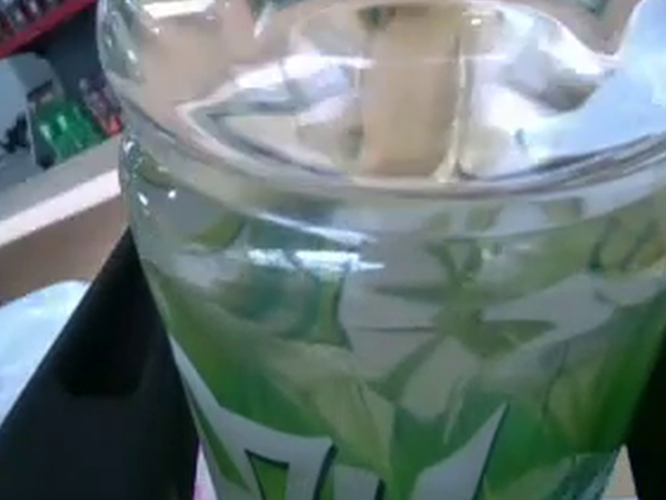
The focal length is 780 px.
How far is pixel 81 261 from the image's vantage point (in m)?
0.766

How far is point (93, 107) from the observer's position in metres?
2.236

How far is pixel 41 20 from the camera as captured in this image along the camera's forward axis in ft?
6.929

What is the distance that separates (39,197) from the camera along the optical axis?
0.639m

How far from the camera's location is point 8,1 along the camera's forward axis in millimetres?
2092
